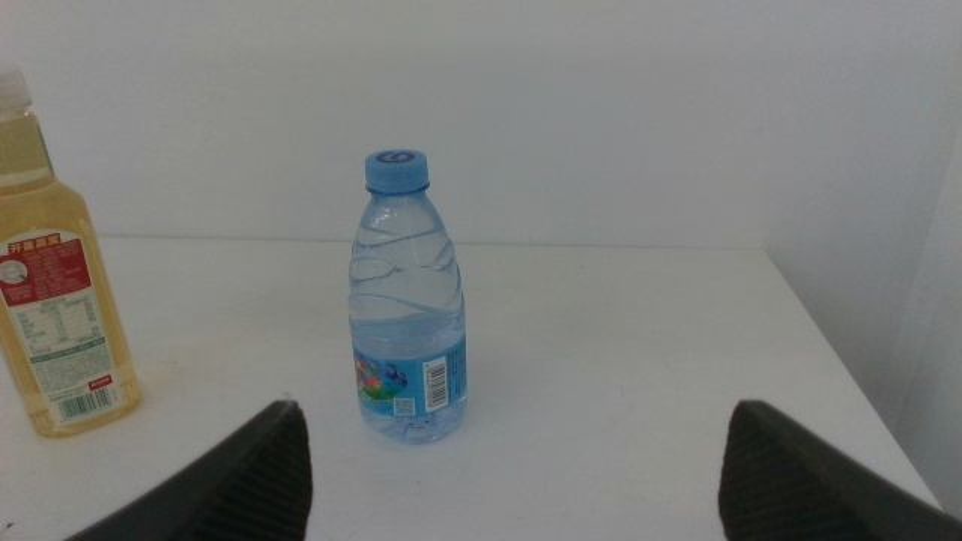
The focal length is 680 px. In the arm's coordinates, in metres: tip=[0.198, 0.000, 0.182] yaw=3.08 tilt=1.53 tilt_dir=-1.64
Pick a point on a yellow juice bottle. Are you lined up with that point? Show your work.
Yellow juice bottle: at (62, 331)
Going straight down, the gripper lands: below the picture
Error right in the picture ≈ -0.238 m
Error up in the picture ≈ 0.237 m
Picture right, in the arm's axes = (cos(yaw), sin(yaw)) = (cos(3.08), sin(3.08)) = (-0.998, 0.062)
Picture up, in the arm's axes = (-sin(yaw), cos(yaw)) = (-0.062, -0.998)
Move = error right × picture right + error up × picture up = -0.238 × (-0.998, 0.062) + 0.237 × (-0.062, -0.998) = (0.223, -0.251) m
Target = tip + move = (0.198, 0.000) + (0.223, -0.251) = (0.421, -0.251) m
Distance to move = √(0.223² + (-0.251)²) = 0.336 m
Lined up (within 0.02 m)? 0.336 ≥ 0.02, so no
